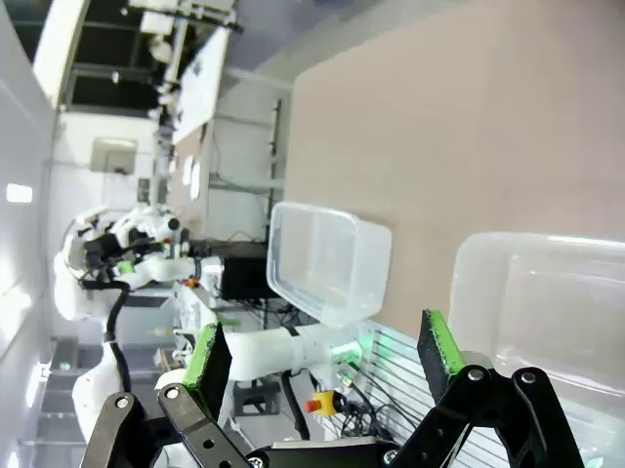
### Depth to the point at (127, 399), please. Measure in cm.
about 9 cm

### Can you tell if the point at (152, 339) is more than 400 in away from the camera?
no

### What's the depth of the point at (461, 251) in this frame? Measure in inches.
about 16 in

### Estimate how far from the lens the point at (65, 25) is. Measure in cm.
about 306 cm

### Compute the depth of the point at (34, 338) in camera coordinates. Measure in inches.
about 131 in

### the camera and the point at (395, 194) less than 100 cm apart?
yes

